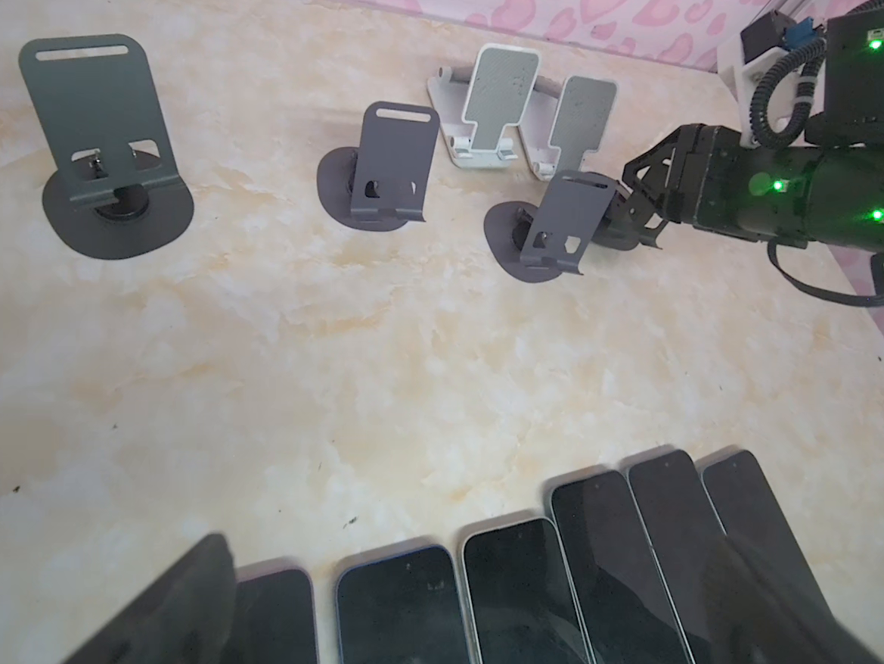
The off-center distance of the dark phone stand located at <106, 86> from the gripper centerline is 196 mm left.
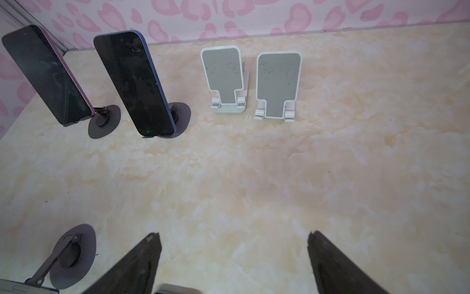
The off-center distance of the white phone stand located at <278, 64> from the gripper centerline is 69 mm right.
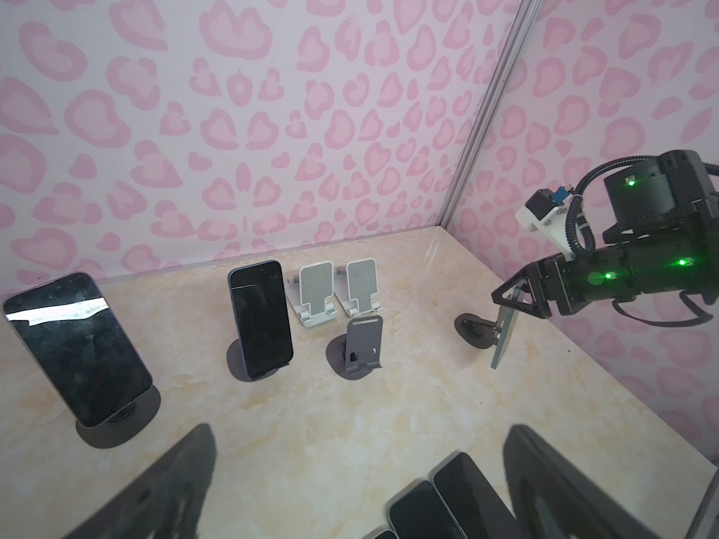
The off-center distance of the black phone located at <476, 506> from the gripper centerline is 152 mm right.
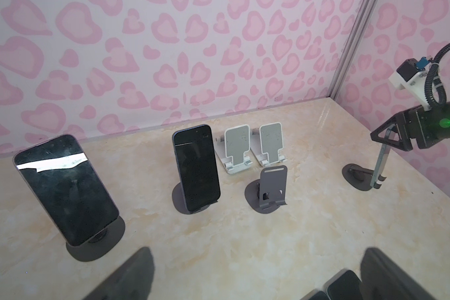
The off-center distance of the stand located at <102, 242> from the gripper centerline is 260 mm left.
